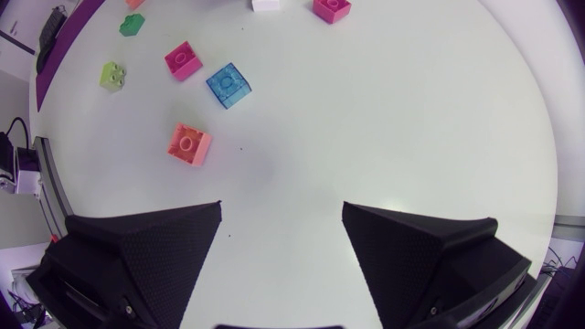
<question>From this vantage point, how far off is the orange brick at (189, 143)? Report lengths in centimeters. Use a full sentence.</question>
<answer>The estimated depth of the orange brick at (189, 143) from the camera is 18.3 centimeters.</answer>
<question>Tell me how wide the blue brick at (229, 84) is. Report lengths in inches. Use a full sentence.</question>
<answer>The real-world width of the blue brick at (229, 84) is close to 1.2 inches.</answer>
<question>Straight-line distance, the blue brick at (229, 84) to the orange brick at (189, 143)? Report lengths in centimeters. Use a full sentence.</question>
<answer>Taking depth into account, the blue brick at (229, 84) and the orange brick at (189, 143) are 6.7 centimeters apart.</answer>
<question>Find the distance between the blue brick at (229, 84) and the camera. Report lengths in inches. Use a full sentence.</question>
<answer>The estimated depth of the blue brick at (229, 84) from the camera is 7.1 inches.</answer>
